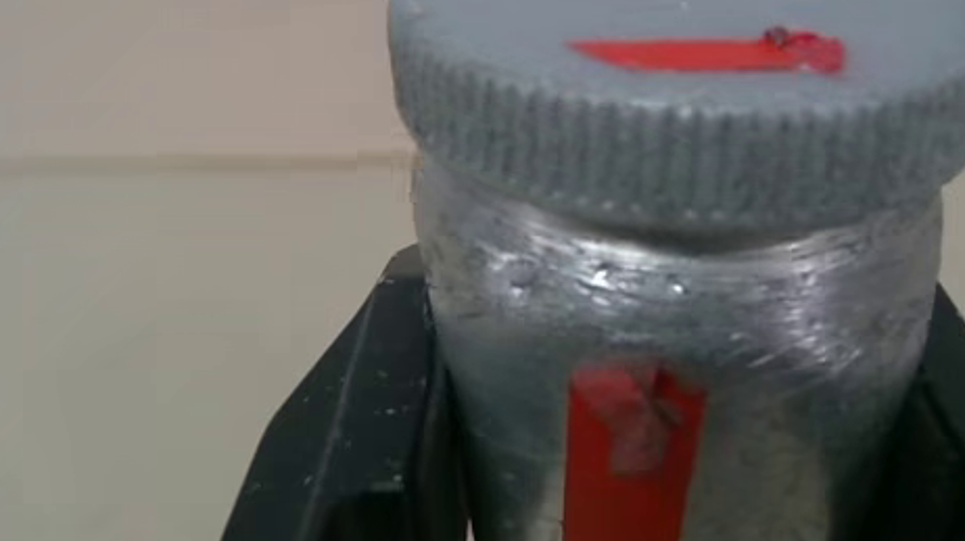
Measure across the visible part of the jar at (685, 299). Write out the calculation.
Real size ≈ 3.9 cm
Endpoints: (431, 299), (930, 299)
Size in the image = 930 − 431 = 499 px
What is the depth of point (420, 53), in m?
0.058
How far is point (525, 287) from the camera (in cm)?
5.8
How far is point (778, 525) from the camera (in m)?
0.064
